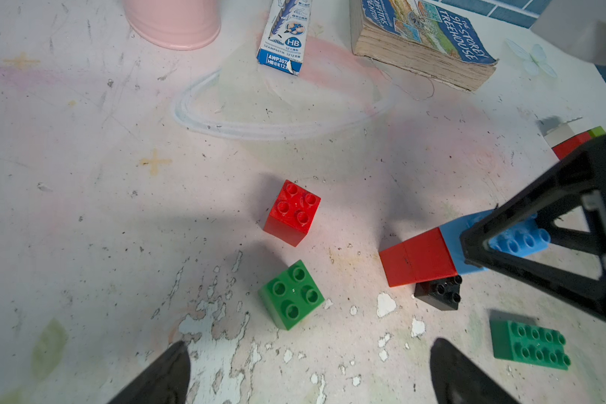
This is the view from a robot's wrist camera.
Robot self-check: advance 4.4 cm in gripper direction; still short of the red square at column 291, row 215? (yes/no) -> Yes.
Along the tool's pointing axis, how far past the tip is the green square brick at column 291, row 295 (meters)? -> 0.063 m.
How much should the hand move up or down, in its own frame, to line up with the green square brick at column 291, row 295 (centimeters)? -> 4.4 cm down.
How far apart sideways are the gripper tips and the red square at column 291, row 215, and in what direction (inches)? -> 0.5 in to the left.
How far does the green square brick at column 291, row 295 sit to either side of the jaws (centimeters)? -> 1.2 cm to the left.
